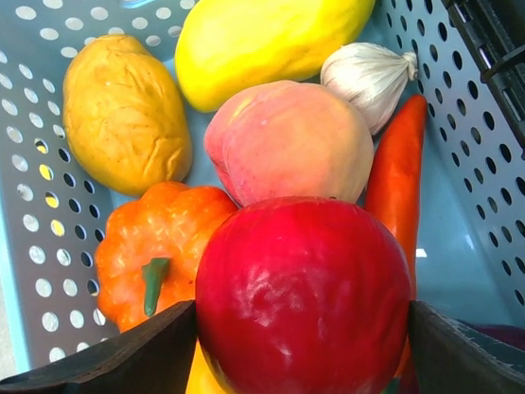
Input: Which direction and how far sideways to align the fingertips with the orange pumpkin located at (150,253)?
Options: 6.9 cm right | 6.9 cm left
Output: 6.9 cm left
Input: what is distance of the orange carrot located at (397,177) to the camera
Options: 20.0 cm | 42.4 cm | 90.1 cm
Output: 20.0 cm
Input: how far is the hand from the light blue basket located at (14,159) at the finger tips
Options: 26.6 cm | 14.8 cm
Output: 14.8 cm
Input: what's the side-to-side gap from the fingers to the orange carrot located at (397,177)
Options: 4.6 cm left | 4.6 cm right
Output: 4.6 cm right
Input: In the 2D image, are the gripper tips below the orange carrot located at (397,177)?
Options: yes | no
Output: yes
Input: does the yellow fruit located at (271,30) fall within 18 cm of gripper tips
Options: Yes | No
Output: Yes
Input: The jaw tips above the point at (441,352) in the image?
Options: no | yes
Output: yes
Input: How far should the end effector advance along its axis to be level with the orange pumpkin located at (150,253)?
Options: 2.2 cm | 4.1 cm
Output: 4.1 cm
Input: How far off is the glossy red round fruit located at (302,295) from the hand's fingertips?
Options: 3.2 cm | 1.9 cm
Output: 3.2 cm
